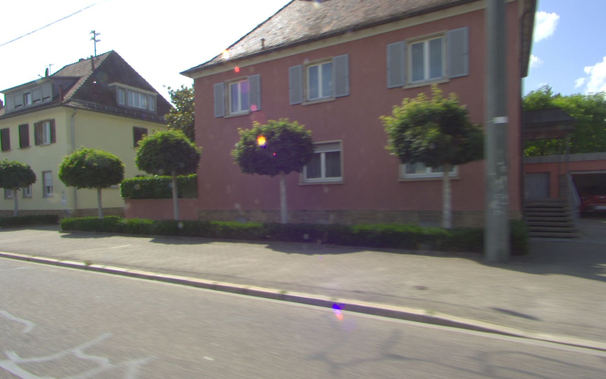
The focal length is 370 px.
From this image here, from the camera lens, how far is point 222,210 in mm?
15976

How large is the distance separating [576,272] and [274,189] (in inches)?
397

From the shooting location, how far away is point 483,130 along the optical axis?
9.30 metres

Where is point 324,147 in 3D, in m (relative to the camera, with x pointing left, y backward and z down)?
(-0.80, -13.73, -1.50)

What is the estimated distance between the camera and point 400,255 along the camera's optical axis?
8.50 m

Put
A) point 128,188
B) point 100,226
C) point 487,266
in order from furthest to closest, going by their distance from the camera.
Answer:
point 128,188, point 100,226, point 487,266

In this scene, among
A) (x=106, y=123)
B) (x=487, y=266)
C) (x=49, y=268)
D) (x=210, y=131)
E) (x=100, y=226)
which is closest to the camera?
(x=487, y=266)

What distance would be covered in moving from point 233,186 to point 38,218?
12.8 meters

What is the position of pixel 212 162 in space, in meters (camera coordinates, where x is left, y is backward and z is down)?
(4.01, -16.20, -1.12)

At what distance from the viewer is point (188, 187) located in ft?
55.0

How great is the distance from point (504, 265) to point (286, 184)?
28.1 feet

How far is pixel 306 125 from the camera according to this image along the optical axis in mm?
13918

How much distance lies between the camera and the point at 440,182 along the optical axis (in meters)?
11.6

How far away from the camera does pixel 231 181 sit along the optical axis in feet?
51.6

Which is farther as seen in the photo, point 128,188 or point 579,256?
point 128,188

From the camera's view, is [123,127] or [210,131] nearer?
[210,131]

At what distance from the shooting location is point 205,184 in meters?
16.5

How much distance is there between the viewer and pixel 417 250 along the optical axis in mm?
8626

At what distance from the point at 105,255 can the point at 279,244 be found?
455 centimetres

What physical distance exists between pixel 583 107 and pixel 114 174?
24.6 m

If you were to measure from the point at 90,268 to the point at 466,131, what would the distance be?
31.0 ft

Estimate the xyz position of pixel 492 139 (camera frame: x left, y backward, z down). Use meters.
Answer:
(-3.81, -7.54, -0.96)

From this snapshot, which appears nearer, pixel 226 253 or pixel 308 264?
pixel 308 264
